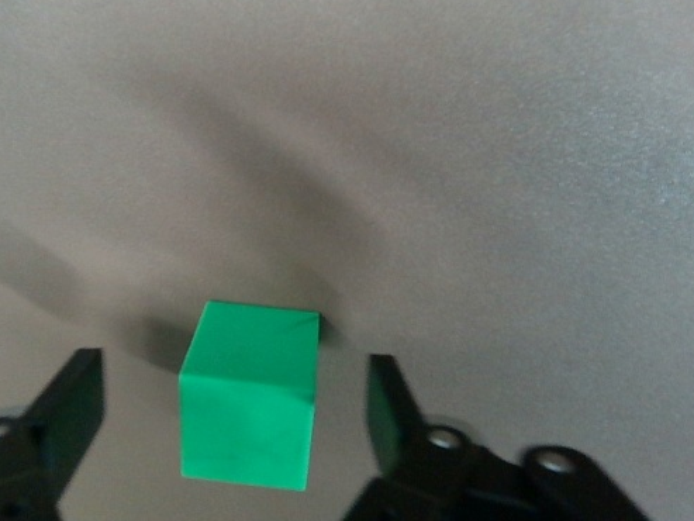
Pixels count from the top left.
<question>Check the distance from my fingertips to the green cube at [251, 365].</question>
<answer>3.9 cm</answer>
